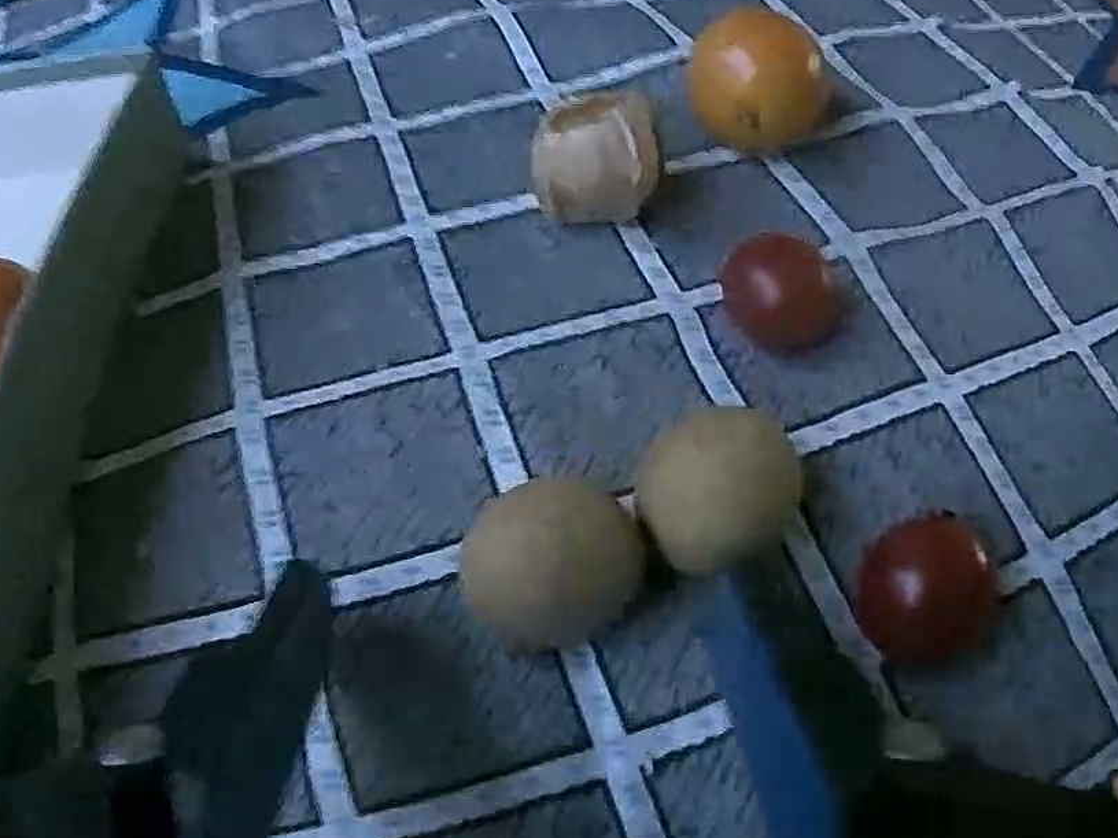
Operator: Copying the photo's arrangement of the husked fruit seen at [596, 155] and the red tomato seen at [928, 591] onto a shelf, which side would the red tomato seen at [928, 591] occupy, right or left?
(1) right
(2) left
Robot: 1
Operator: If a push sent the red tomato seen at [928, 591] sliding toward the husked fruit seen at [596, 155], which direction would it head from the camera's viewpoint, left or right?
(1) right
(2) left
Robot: 2
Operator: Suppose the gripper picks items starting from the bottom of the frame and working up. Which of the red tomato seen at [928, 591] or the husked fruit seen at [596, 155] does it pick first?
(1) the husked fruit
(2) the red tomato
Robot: 2
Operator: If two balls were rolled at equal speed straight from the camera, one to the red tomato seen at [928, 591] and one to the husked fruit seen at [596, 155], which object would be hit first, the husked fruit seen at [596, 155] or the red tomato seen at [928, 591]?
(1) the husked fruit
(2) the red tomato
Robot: 2
